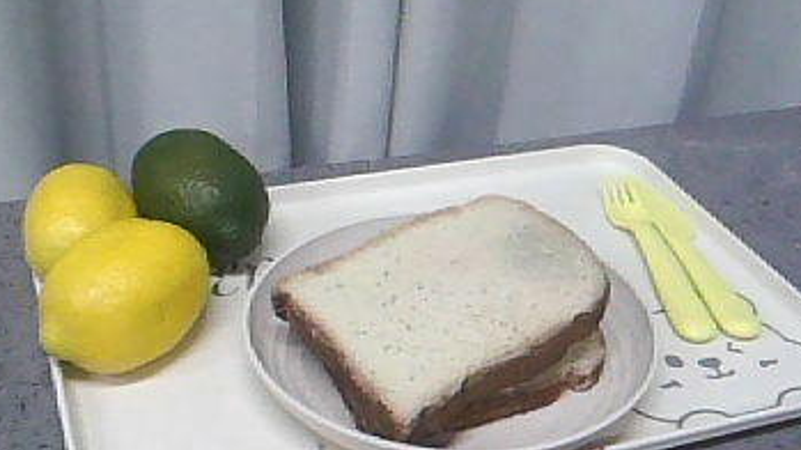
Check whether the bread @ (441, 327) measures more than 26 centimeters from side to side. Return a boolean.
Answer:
false
